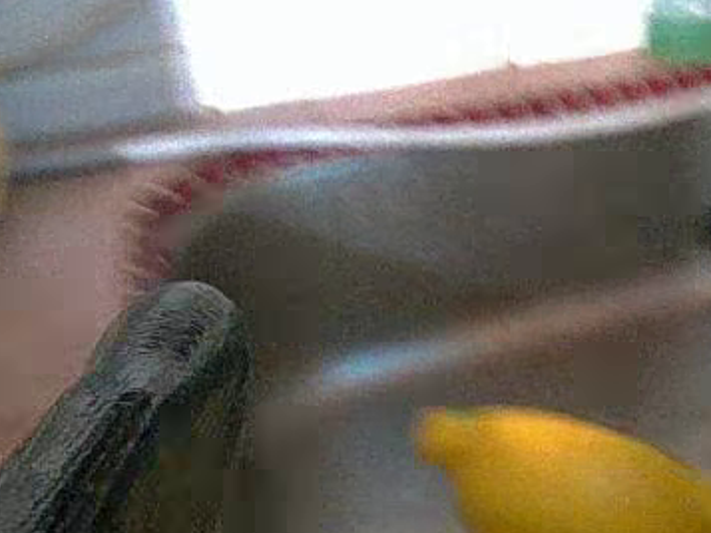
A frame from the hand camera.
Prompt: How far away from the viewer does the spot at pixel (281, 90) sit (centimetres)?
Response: around 49.7 cm

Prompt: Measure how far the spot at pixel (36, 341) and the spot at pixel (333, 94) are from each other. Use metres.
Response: around 0.265 m

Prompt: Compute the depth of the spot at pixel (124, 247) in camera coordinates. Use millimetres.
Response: around 354 mm

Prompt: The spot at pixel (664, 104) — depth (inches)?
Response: around 17.7 in

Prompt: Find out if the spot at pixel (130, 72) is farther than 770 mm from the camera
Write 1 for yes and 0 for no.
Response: 0

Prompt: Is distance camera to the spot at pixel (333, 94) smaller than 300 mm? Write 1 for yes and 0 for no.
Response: 0

